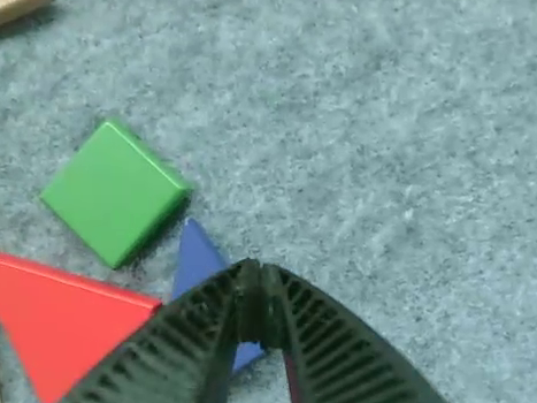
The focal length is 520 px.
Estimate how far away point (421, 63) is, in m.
0.17
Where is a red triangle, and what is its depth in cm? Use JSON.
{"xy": [56, 316], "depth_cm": 16.5}
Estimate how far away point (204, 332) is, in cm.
9.7
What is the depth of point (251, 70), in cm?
17.2
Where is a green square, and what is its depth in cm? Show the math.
Position in the image: (113, 191)
Opposite edges: (79, 236), (153, 153)
Apparent size = √((153 - 79)² + (236 - 153)²) = 111 px
True size ≈ 3.5 cm
Depth = focal length · true size / apparent size = 520 · 3.5 / 111 = 16.4 cm
